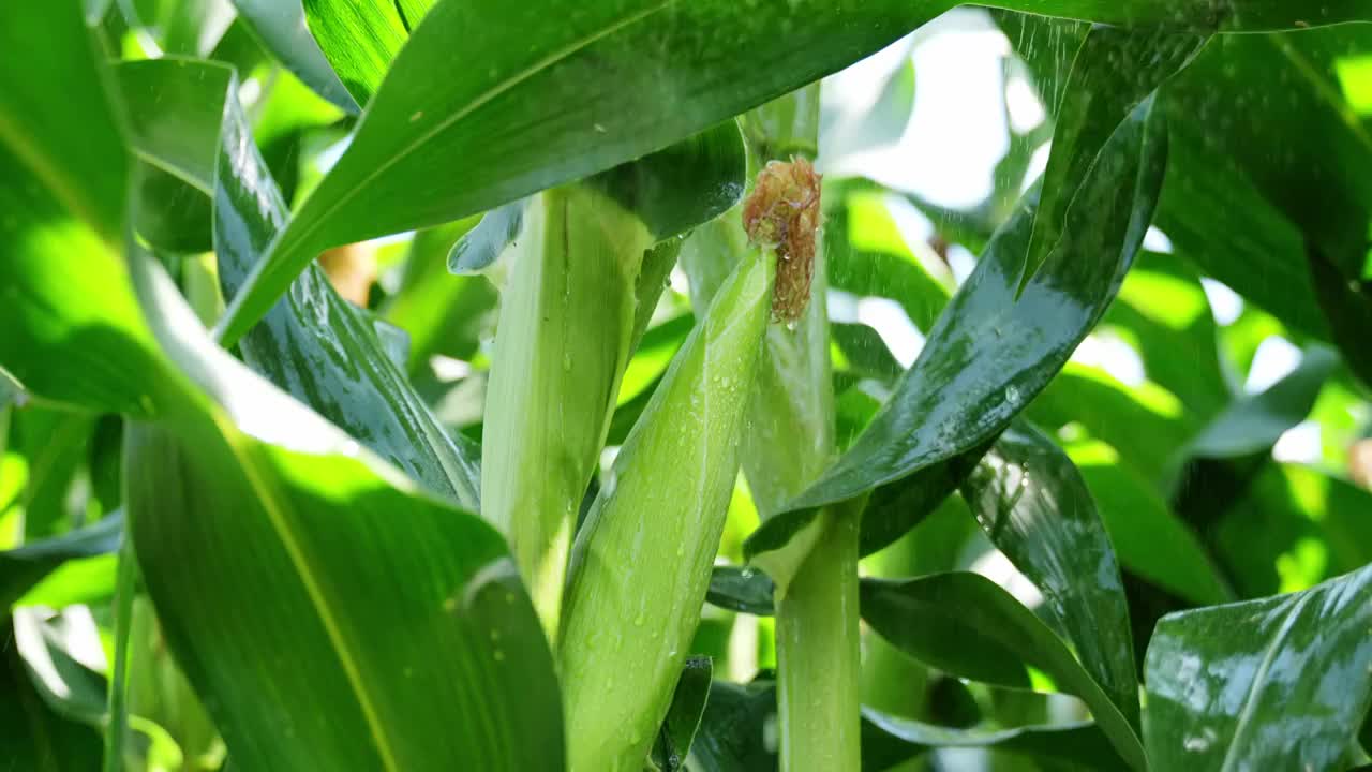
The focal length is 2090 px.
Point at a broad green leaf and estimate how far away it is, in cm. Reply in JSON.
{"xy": [327, 585], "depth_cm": 67.7}
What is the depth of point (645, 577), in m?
0.796
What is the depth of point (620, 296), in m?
0.841
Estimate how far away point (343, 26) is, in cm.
89.6
